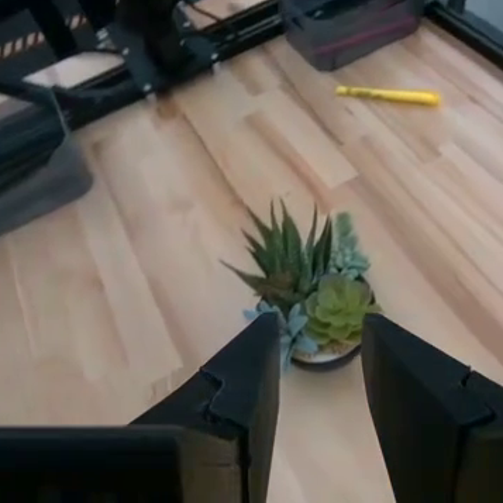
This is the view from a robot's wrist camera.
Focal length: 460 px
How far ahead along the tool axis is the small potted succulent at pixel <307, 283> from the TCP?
0.249 m
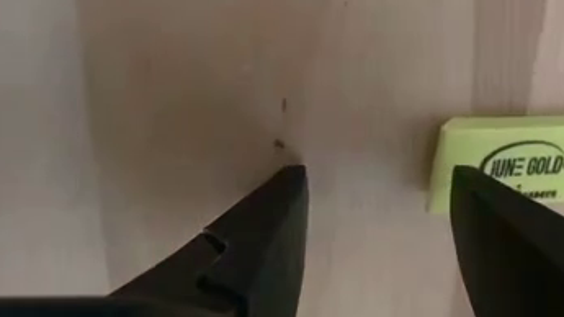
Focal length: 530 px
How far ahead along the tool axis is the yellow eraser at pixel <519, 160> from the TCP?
0.011 m
